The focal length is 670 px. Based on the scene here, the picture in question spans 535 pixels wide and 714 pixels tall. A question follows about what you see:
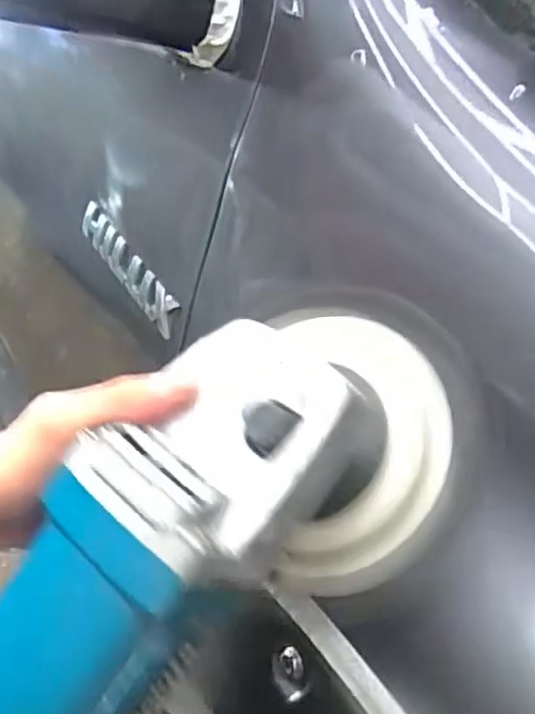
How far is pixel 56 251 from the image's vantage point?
6.475 feet

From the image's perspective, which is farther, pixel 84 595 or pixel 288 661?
pixel 288 661

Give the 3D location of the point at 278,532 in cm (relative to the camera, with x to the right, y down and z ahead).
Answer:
(0.6, 9.2, 33.2)

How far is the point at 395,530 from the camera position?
1.048ft

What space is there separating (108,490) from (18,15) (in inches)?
17.47

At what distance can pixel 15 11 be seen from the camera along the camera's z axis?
21.37 inches

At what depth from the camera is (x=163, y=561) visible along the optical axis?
235mm

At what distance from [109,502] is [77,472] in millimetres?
20

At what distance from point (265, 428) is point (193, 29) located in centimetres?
38.5

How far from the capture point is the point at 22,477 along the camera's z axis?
272mm

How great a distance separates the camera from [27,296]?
6.826ft

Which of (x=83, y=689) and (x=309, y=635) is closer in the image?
(x=83, y=689)

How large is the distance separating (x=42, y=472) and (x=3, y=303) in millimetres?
1971

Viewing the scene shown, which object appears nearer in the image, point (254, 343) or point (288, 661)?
point (254, 343)

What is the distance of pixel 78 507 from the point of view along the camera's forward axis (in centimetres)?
25.5

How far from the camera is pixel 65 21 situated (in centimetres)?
54.8

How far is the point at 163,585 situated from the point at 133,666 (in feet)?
0.14

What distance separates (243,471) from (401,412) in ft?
0.34

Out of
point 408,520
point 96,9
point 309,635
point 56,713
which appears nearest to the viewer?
point 56,713

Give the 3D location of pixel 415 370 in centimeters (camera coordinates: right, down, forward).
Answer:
(7.5, 0.9, 34.0)

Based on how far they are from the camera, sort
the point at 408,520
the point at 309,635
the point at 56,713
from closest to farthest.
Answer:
the point at 56,713 → the point at 408,520 → the point at 309,635

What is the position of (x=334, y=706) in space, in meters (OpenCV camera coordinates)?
(0.037, 0.195, 0.346)

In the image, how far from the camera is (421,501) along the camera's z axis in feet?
1.04
